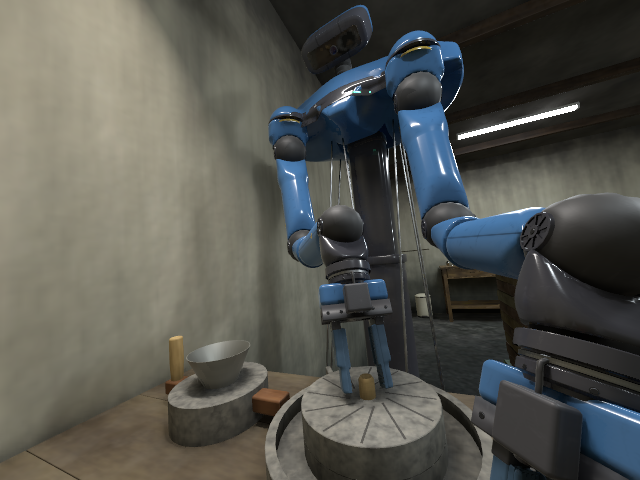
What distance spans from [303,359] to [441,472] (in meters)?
1.08

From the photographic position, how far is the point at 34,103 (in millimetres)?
450

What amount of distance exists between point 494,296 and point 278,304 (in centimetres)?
421.6

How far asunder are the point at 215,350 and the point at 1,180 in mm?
470

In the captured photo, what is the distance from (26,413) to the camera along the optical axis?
1.302 ft

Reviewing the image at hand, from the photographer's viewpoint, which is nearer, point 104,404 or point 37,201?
point 37,201

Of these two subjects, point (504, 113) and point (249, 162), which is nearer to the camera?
point (249, 162)

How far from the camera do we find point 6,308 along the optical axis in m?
0.39

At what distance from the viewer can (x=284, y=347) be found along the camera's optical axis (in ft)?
3.56

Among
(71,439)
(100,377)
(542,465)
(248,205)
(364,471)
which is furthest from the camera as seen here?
(248,205)

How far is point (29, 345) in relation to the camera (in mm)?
409

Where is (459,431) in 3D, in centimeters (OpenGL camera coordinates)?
(17.3, -23.7, -29.4)

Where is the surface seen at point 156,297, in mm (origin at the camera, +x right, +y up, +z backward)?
(-418, -147, -607)

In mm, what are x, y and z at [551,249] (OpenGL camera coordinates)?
(161, -7, -165)

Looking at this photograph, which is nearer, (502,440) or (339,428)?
(502,440)

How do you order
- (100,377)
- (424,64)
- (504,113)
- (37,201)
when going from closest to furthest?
(37,201) < (100,377) < (424,64) < (504,113)

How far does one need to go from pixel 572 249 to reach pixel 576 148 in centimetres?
525.3

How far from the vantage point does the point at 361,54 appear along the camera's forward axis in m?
1.78

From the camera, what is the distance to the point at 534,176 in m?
3.78

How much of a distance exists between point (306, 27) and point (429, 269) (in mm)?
3969

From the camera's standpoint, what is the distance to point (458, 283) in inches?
162.51

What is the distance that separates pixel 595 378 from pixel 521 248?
0.10 m

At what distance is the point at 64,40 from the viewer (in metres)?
0.50
